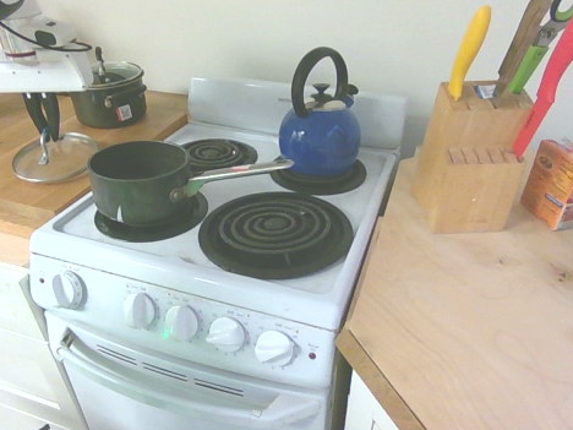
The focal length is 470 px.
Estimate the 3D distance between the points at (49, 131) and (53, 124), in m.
0.018
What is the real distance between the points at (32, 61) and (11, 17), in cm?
7.3
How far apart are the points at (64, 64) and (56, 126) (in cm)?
13.0
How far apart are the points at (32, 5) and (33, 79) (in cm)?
11.7
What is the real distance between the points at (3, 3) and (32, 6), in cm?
9.7
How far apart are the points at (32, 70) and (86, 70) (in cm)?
8.8
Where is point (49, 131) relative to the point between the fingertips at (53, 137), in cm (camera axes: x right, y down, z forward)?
0.2, -0.8, -1.9
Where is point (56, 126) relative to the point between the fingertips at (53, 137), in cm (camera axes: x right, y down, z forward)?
1.3, -1.8, -1.3
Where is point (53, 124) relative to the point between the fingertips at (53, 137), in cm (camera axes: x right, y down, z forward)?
1.3, -1.9, -2.8
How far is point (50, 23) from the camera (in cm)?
77.1
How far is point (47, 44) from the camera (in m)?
0.756
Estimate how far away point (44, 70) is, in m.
0.795
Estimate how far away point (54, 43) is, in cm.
75.5
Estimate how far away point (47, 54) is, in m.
0.772
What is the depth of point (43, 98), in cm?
83.0
